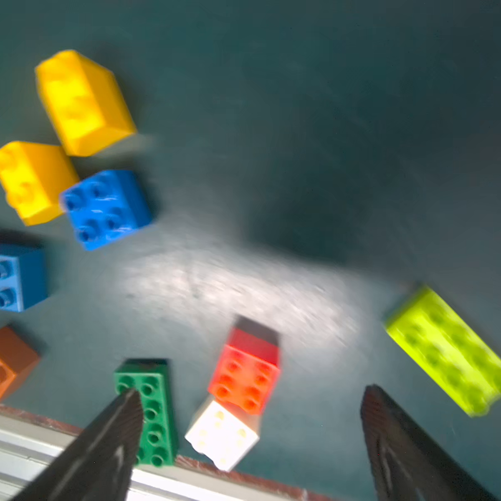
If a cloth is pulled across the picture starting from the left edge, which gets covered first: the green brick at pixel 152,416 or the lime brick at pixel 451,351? the green brick
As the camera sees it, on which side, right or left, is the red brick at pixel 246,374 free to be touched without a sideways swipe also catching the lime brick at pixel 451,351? left
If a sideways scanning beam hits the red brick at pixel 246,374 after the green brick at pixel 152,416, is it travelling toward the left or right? right
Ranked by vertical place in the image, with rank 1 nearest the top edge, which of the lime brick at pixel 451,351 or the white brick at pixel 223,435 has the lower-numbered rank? the lime brick
